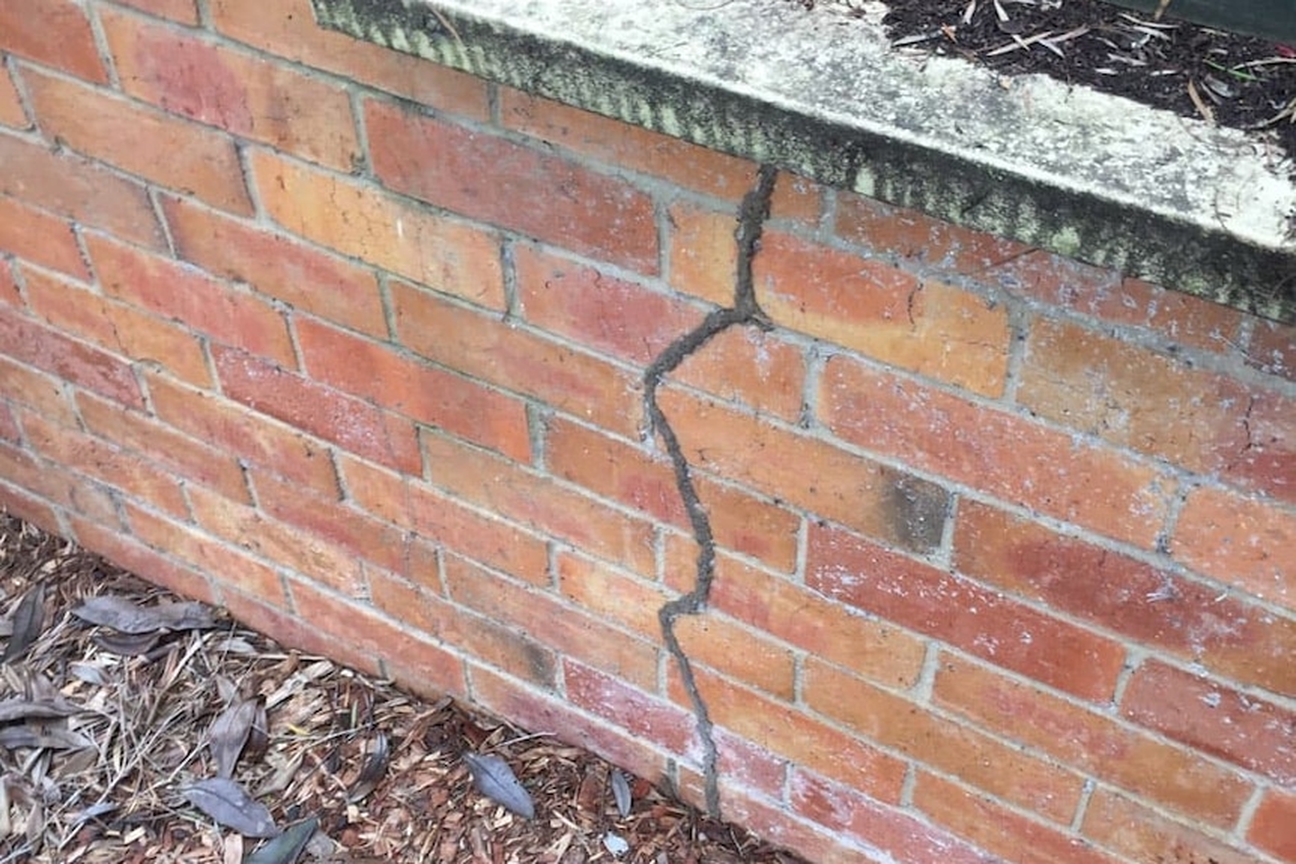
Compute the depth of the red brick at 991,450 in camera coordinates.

~48.1 inches

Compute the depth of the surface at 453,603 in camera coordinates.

~64.0 inches

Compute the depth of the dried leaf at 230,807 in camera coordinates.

~65.2 inches

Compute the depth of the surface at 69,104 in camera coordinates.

~57.3 inches

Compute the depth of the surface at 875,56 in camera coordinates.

~43.4 inches

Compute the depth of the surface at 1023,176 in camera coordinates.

~41.1 inches

